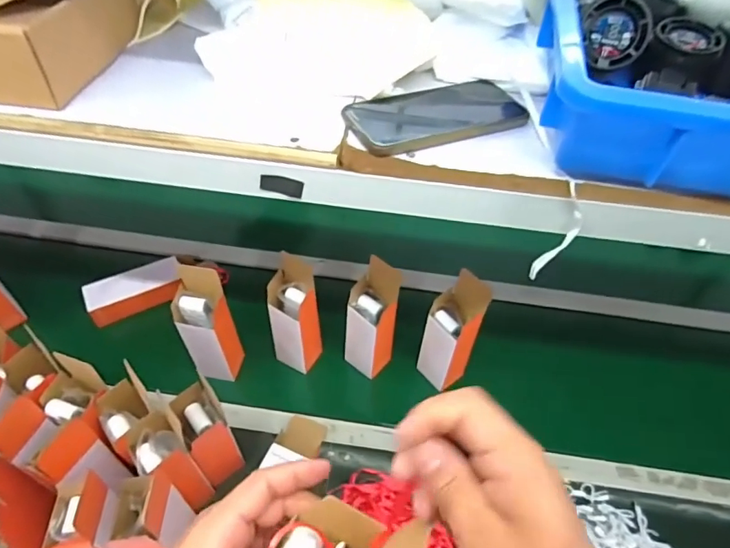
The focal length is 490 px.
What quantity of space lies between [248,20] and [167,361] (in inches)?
29.02

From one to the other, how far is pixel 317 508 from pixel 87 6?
44.5 centimetres

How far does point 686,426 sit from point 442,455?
136.7 cm

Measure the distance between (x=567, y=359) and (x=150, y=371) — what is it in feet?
4.110

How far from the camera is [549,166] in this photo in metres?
0.402

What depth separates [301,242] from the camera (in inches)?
78.22

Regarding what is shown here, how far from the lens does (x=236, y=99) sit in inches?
18.05

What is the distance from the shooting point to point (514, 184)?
1.309ft

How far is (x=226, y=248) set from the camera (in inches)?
40.75

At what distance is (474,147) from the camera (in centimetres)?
42.1

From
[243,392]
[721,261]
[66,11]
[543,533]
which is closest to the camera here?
[543,533]

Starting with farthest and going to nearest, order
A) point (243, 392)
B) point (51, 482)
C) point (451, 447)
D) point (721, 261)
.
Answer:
point (721, 261) > point (243, 392) > point (51, 482) > point (451, 447)

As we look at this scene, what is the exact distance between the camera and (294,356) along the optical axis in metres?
0.848

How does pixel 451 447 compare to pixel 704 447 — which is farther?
pixel 704 447

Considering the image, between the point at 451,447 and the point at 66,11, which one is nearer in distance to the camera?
the point at 451,447

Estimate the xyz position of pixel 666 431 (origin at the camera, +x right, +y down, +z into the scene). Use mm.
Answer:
(837, 436, 1359)

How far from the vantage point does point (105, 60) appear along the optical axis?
46.3 cm

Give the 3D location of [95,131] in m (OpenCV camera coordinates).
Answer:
(-0.229, -0.121, 0.417)

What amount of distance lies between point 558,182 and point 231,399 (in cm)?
69.9

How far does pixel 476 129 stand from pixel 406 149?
75mm

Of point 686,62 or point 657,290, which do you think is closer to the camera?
point 686,62

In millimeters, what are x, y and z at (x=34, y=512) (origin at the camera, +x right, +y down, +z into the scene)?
(-380, 274, 564)

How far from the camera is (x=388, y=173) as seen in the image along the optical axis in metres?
0.411
